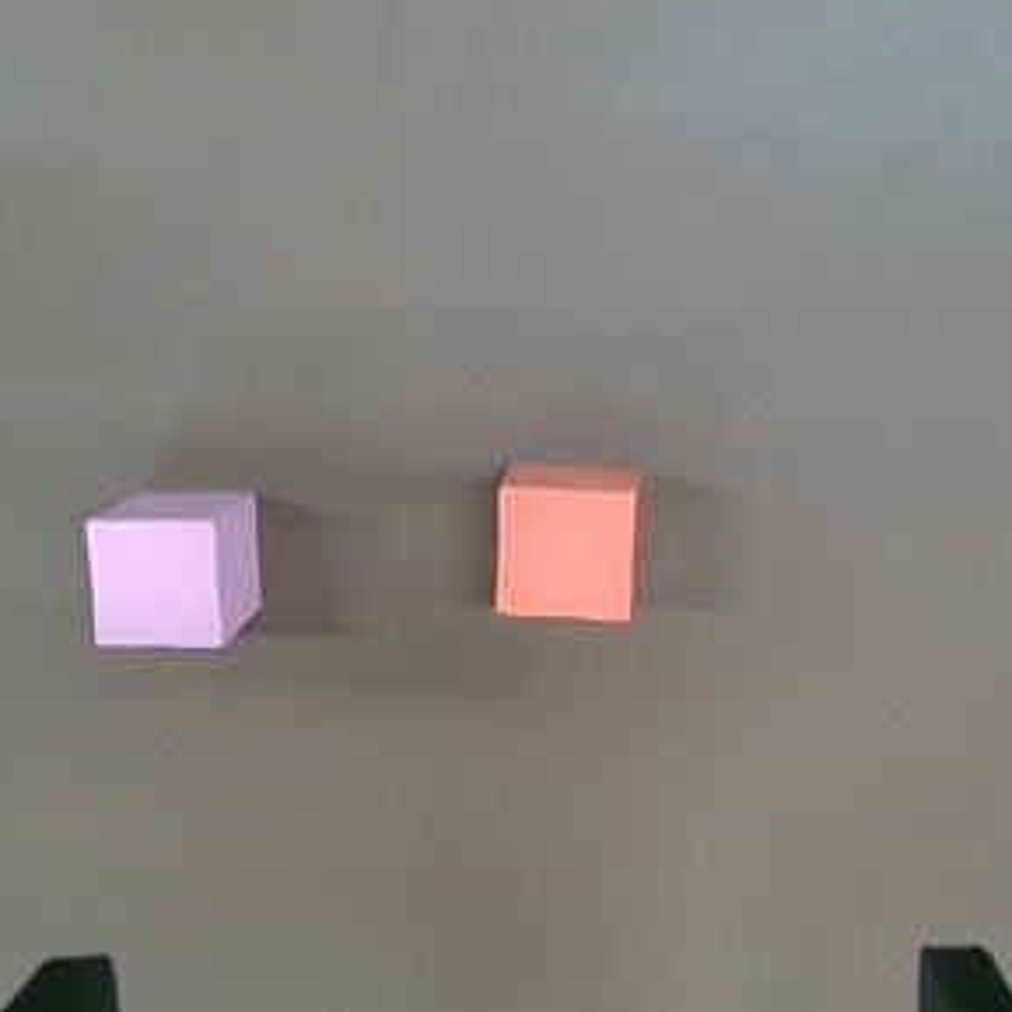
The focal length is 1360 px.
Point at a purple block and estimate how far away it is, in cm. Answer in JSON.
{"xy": [169, 555], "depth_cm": 61.1}
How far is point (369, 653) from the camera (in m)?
0.685
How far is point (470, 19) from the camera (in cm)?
62.1
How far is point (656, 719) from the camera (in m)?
0.686
